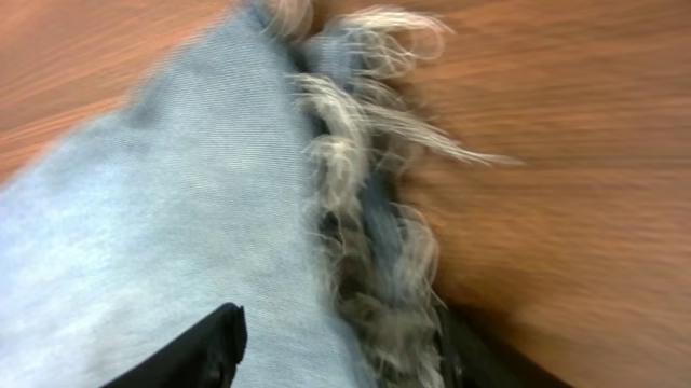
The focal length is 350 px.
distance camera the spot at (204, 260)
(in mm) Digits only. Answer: 140
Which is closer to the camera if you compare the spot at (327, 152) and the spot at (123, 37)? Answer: spot at (327, 152)
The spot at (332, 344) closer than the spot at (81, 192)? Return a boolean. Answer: True
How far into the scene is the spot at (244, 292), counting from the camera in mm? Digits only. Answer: 130
